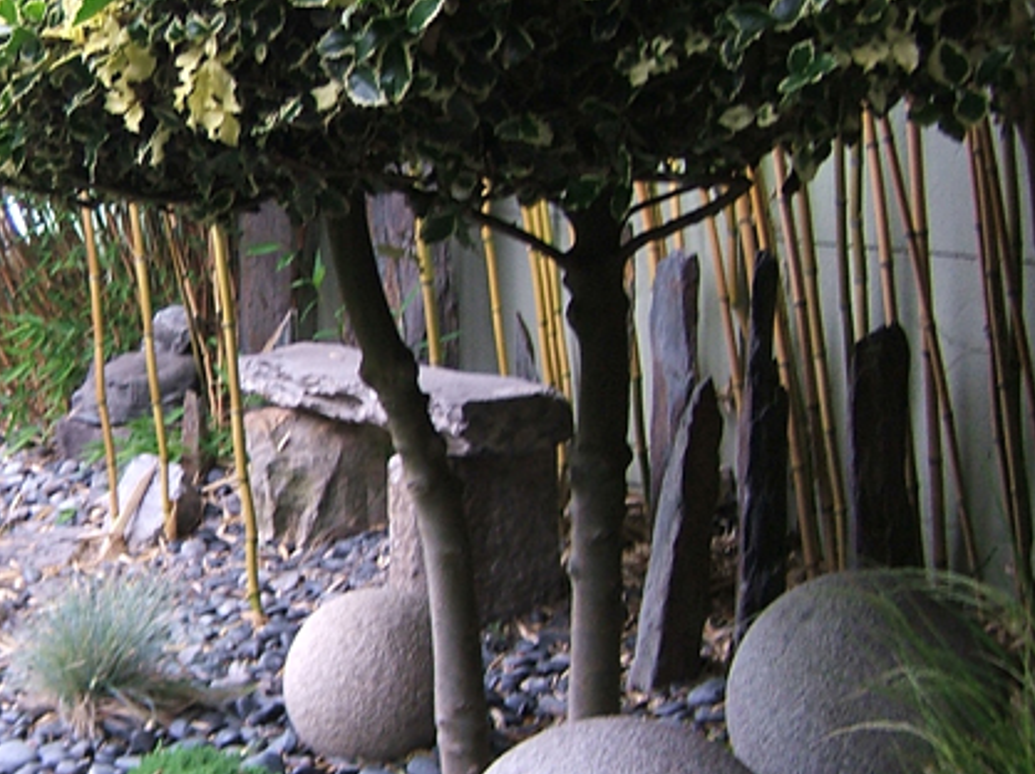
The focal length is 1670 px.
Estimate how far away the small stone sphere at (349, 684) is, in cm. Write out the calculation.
Opposite edges: (359, 588), (358, 763)
Physical size ≈ 26.5 cm
Size in pixels = √((359 − 358)² + (763 − 588)²) = 175 px
Depth = focal length × physical size / size in pixels = 1670 × 26.5 / 175 = 252.9 cm
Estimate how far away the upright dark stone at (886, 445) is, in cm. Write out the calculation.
Opposite edges: (874, 329), (889, 567)
Physical size ≈ 35.4 cm
Size in pixels = √((889 − 874)² + (567 − 329)²) = 238 px
Depth = focal length × physical size / size in pixels = 1670 × 35.4 / 238 = 248.4 cm
